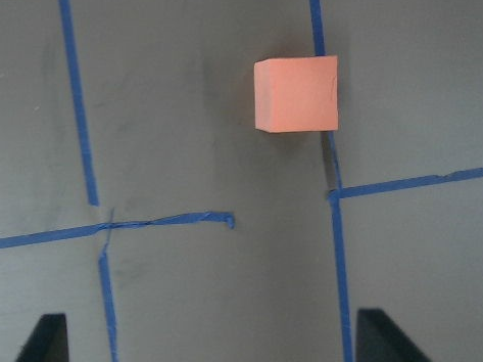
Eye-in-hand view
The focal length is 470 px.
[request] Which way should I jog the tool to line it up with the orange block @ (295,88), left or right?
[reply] right
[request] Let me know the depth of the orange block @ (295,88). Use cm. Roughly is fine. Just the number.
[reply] 41
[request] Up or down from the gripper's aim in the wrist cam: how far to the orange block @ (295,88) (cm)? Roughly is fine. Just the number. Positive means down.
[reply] -9
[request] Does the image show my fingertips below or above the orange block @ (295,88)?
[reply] below
